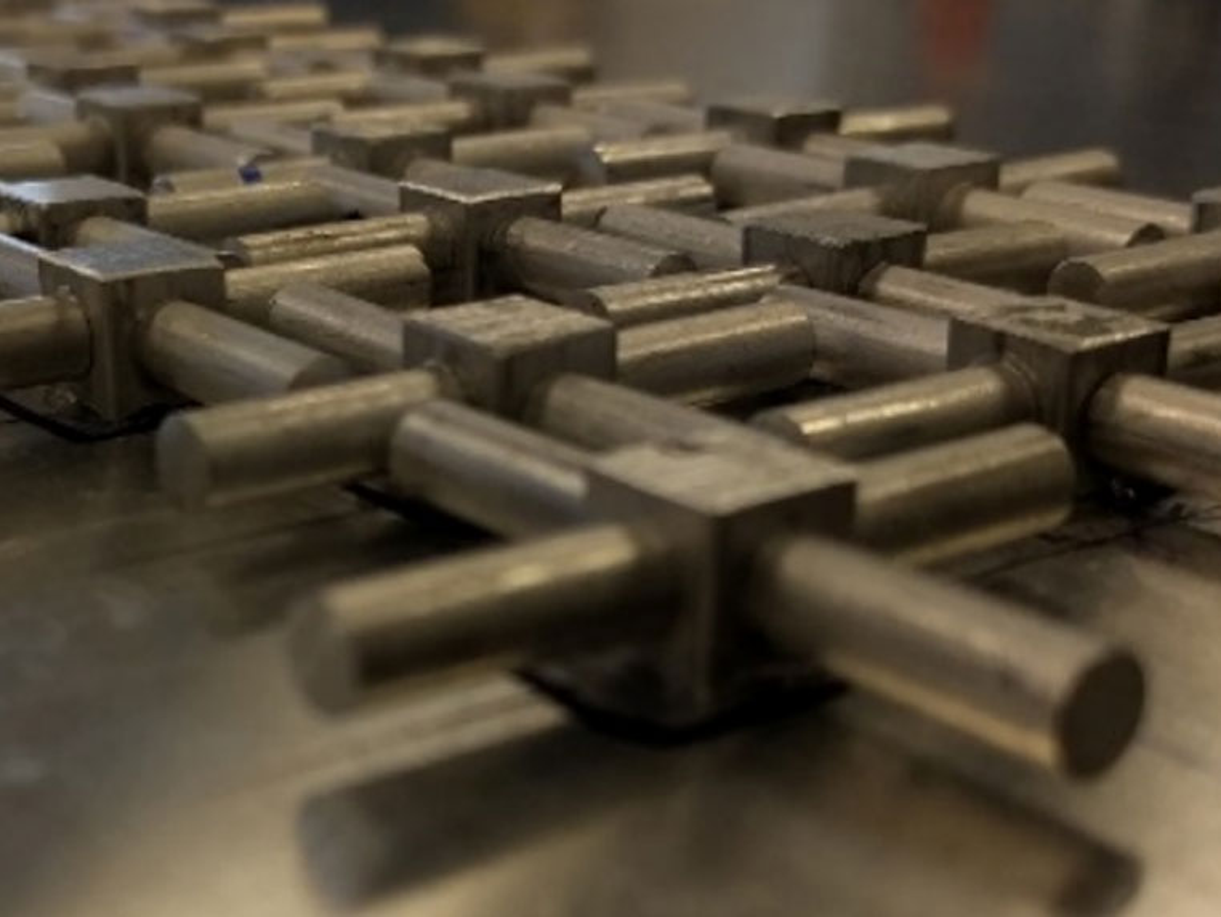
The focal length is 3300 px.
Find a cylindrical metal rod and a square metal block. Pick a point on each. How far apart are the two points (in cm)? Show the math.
Cylindrical metal rod: at (954, 653), depth ~ 16.0 cm
Square metal block: at (1061, 350), depth ~ 19.9 cm
Offset across the image ~ 1.9 cm
Depth offset = 19.9 - 16.0 = 3.9 cm
Total distance = sqrt(offset across the image**2 + depth offset**2) = sqrt(1.9**2 + 3.9**2) = 4.3 cm
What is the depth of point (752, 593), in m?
0.168
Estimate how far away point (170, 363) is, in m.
0.213
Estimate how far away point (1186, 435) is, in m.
0.195
